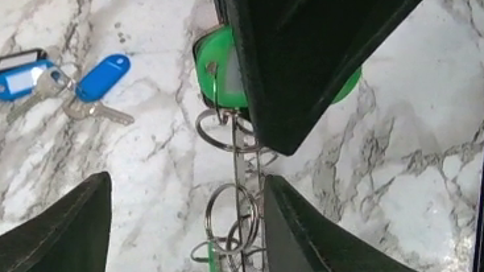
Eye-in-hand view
Q1. Which way would you flick the small blue-headed key near (x=114, y=68), right or left from the camera's view, to shrink its gap to the blue key near (x=13, y=85)?
A1. left

Q2. If the blue key near (x=13, y=85) and the small blue-headed key near (x=114, y=68) were swept rightward together in the camera's view, which of the blue key near (x=13, y=85) or the small blue-headed key near (x=114, y=68) would be at the back, liable to be bumped from behind?
A2. the blue key

